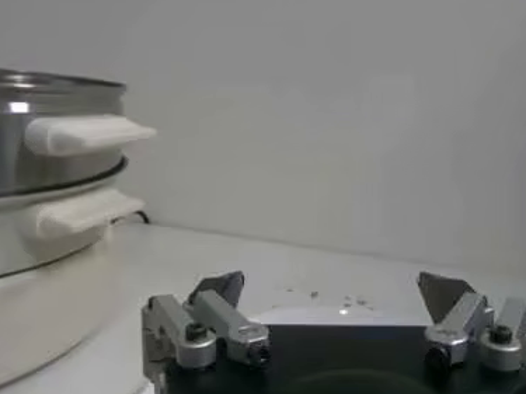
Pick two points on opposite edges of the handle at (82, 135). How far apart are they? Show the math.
Physical span ~ 9.5 cm
Edge pixels: (25, 138), (154, 132)
Span in pixels = sqrt((154 - 25)**2 + (138 - 132)**2) = 129 px
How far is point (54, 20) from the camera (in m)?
0.690
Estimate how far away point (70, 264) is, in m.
0.361
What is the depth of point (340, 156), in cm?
65.9
